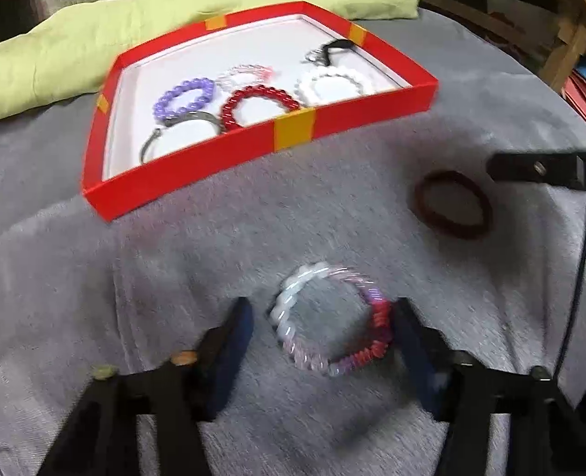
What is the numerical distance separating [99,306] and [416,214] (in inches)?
7.41

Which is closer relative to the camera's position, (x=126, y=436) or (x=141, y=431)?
(x=126, y=436)

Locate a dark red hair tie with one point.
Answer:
(453, 204)

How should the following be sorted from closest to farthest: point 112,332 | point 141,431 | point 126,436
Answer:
point 126,436
point 141,431
point 112,332

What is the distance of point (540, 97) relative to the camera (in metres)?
0.26

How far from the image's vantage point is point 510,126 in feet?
0.66

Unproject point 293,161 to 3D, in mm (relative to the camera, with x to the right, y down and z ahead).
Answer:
(0, -48, 174)

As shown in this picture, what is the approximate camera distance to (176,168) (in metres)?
0.15

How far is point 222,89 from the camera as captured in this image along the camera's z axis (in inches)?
8.54

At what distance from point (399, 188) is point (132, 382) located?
0.533 feet

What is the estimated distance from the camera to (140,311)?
0.423 ft

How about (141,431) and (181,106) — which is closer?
(141,431)

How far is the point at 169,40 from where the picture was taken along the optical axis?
0.911 ft

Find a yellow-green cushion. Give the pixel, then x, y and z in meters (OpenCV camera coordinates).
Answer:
[144,33], at (-0.203, -0.262, 0.263)

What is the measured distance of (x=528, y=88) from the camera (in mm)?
268

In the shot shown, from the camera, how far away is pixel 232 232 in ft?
0.49

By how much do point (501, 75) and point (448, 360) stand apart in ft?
1.38

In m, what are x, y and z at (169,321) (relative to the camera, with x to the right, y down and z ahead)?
(-0.061, 0.041, 0.126)

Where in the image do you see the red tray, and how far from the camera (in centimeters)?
(293, 135), 17.2 centimeters

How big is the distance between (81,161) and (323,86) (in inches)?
8.90
